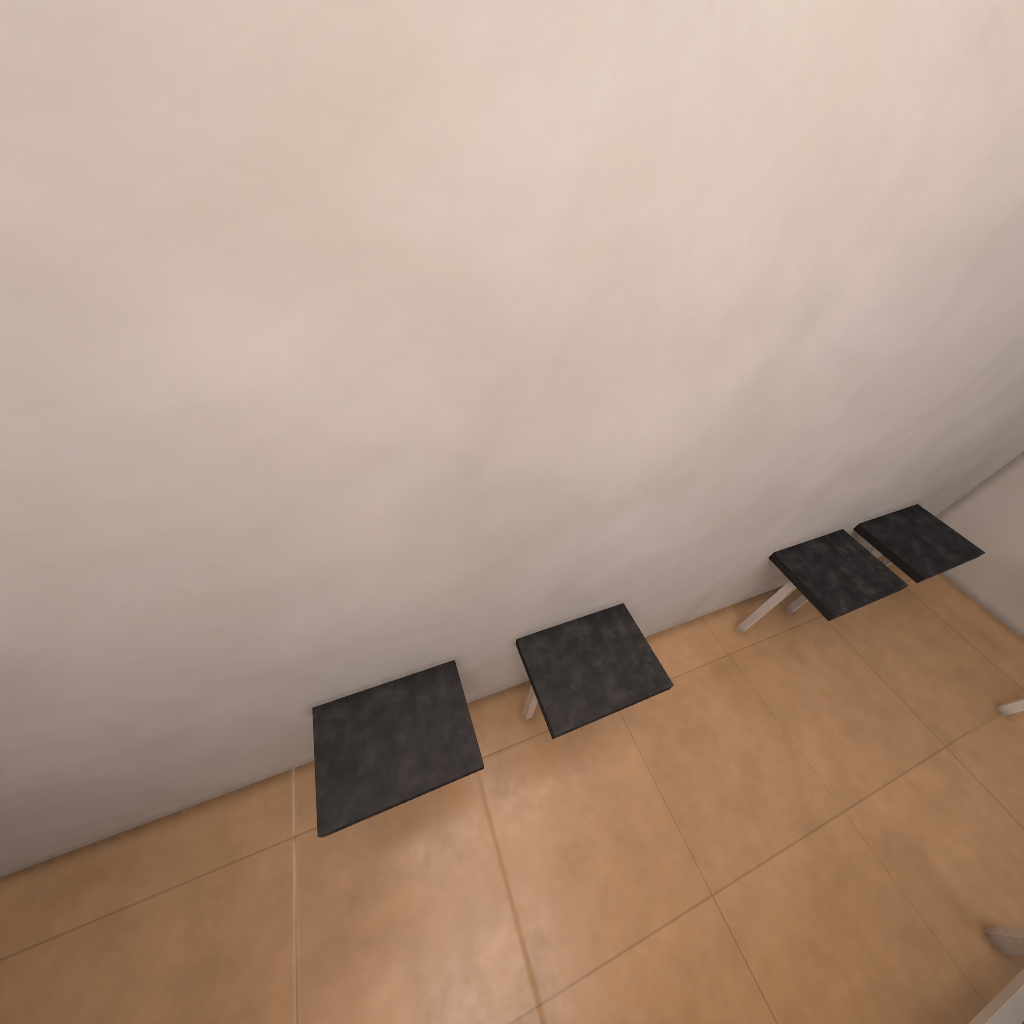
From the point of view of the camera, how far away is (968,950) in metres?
1.19

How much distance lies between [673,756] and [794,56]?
5.874 feet

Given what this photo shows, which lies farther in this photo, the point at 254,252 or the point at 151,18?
the point at 254,252

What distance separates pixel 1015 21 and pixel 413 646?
1334mm

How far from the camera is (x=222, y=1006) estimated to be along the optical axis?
1.02m

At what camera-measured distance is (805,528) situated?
4.804 ft

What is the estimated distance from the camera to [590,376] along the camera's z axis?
1.875 ft

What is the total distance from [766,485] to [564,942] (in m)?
1.44

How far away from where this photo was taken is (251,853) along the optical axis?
47.83 inches

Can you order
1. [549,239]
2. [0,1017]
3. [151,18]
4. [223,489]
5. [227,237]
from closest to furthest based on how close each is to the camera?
[151,18]
[227,237]
[549,239]
[223,489]
[0,1017]

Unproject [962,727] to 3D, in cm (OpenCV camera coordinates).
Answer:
(188.3, 90.1, 162.0)

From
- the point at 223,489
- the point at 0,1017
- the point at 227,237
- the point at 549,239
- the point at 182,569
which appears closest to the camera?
the point at 227,237

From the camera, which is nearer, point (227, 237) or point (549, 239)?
point (227, 237)

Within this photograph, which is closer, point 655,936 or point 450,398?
point 450,398

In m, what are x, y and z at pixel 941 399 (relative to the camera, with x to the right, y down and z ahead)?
(1.178, -0.309, 1.063)

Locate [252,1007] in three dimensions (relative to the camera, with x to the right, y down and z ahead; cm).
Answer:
(-68.3, 130.4, 102.0)

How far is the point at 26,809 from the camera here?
0.91 m

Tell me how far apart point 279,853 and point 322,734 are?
1.897 ft

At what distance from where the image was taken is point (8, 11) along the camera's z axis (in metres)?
0.23

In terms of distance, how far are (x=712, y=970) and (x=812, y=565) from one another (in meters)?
1.32

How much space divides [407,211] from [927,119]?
64.2 centimetres

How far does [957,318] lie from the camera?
0.80m

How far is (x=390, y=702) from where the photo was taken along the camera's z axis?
3.548ft
